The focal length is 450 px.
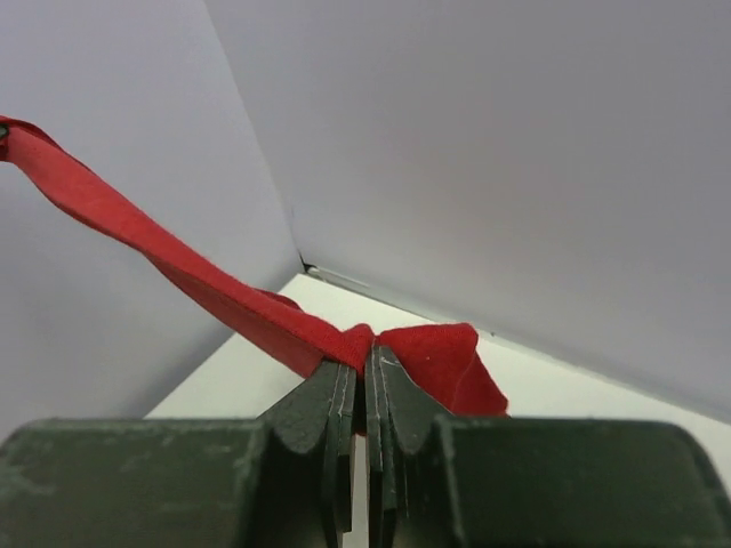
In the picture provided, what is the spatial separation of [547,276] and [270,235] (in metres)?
0.644

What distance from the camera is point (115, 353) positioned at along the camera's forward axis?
86.6 cm

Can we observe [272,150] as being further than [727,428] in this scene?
Yes

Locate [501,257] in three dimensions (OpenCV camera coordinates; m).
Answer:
(0.235, -0.025, 0.761)

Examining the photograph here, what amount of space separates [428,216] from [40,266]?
0.650 meters

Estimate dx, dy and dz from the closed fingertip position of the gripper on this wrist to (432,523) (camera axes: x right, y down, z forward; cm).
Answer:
(0.9, 0.5, -10.7)

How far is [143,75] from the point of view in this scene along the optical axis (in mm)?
752

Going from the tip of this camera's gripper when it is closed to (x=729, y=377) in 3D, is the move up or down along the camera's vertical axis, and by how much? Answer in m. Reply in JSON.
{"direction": "down", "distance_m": 0.133}

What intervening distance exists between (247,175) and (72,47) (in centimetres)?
38.6

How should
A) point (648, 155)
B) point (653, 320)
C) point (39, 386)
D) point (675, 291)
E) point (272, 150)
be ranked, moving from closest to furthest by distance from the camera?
point (648, 155), point (675, 291), point (653, 320), point (39, 386), point (272, 150)

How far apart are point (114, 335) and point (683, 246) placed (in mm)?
939

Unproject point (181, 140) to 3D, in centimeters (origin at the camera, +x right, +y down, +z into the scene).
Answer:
(-34.2, -24.7, 84.1)

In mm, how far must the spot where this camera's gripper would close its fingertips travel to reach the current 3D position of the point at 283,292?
947

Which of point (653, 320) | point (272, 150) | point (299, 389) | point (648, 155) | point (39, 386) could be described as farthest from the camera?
point (272, 150)

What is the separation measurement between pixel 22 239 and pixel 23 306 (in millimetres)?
112

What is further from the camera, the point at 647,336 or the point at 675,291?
the point at 647,336

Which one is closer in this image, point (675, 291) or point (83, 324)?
point (675, 291)

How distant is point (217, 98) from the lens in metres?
0.870

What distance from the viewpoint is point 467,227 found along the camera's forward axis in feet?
2.509

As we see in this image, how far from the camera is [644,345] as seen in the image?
69.8cm

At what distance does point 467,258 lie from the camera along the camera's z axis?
0.813m

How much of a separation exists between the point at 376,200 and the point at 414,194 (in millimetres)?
95

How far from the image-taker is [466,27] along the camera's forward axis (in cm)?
54.7

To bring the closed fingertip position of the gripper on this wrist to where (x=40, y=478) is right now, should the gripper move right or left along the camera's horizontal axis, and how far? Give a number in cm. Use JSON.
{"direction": "left", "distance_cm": 1.9}

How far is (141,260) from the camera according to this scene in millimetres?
849

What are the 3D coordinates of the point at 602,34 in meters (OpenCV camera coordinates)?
(0.252, -0.250, 0.468)

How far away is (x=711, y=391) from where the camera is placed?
0.678m
